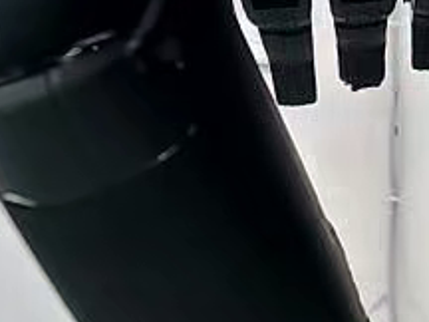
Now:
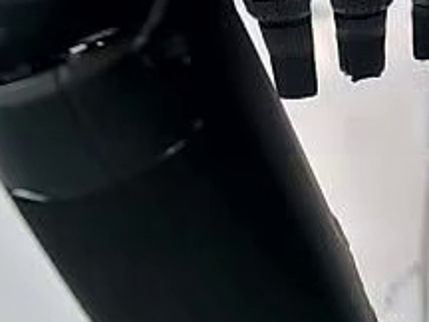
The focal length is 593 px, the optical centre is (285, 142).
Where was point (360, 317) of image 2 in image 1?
on the gripper
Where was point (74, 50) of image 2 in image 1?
on the gripper
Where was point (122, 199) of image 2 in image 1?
on the gripper
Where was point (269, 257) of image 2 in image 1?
on the gripper
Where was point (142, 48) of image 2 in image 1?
on the gripper
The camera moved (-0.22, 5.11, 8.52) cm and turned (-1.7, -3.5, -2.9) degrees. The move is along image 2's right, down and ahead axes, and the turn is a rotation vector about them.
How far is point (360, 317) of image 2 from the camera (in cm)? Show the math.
Same point in image 1: it moves with the camera, so can't triangulate
Depth ~ 9.1 cm
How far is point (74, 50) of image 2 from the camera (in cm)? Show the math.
Same point in image 1: it moves with the camera, so can't triangulate
Depth ~ 5.8 cm
